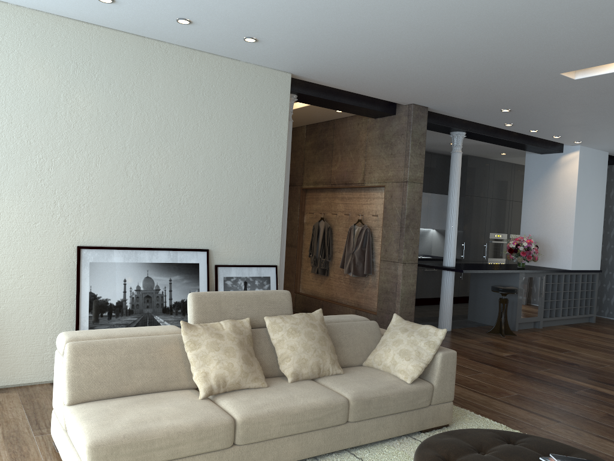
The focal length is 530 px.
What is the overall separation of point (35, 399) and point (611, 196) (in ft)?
33.1

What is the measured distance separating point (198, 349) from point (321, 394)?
820mm

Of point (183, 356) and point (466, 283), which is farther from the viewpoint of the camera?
point (466, 283)

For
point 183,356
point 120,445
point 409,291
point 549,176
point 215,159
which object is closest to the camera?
point 120,445

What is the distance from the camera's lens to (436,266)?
301 inches

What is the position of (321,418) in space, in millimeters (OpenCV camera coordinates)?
(89, 1135, 3210)

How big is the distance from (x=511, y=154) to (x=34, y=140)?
860 centimetres

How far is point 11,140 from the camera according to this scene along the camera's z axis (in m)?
4.15

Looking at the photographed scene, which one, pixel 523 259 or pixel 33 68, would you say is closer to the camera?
pixel 33 68

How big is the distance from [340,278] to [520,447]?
199 inches

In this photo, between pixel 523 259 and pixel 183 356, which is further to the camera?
pixel 523 259

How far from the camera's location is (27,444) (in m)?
3.24

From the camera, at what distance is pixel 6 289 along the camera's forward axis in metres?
4.19

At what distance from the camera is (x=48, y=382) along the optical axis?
4401 mm

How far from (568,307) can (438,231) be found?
303 centimetres

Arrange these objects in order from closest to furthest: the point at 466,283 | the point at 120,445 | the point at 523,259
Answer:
1. the point at 120,445
2. the point at 523,259
3. the point at 466,283

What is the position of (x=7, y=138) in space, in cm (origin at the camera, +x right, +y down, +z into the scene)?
(-233, -71, 414)

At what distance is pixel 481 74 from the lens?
5.16 m

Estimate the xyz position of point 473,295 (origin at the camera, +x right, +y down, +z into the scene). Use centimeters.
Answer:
(274, 107, 874)

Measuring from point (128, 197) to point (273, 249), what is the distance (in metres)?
1.58

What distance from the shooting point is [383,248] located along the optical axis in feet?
22.6

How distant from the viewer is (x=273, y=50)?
4851 mm

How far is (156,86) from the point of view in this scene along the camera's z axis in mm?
4767
